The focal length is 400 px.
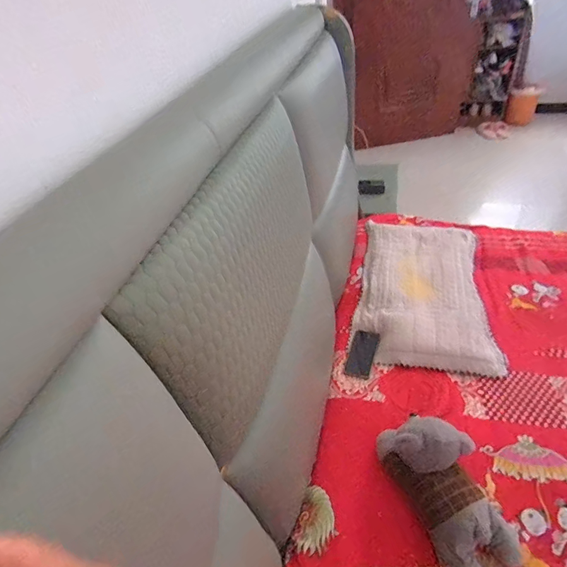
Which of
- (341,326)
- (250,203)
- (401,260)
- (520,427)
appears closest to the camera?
(250,203)

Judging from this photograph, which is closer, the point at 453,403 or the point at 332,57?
the point at 453,403

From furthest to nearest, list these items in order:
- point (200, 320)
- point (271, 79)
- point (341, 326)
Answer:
1. point (341, 326)
2. point (271, 79)
3. point (200, 320)

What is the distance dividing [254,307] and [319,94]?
936 mm

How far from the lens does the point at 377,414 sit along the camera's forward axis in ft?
3.364

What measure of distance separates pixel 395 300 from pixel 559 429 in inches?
20.56

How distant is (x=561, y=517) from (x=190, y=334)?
881 millimetres

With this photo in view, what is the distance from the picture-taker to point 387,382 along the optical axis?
3.552ft

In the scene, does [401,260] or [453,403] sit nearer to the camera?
[453,403]

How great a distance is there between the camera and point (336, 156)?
1.399 meters

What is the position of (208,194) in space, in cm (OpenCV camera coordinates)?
(-10.4, -12.2, 55.0)

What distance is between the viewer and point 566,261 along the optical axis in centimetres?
137.6

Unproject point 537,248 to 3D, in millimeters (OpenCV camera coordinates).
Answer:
(915, -127, 1440)

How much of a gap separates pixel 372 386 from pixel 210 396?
2.165ft

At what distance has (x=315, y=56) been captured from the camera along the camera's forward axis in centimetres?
121.1

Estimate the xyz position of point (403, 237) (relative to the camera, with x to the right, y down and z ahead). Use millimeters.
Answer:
(456, -176, 1513)

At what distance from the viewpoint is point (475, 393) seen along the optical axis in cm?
104.7

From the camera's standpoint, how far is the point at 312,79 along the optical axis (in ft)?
4.026

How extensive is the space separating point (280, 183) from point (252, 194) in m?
0.135

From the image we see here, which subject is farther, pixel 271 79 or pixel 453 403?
pixel 453 403

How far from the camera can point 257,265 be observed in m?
0.623

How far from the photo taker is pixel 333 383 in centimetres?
109.9

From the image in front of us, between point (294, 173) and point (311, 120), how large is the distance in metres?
0.506
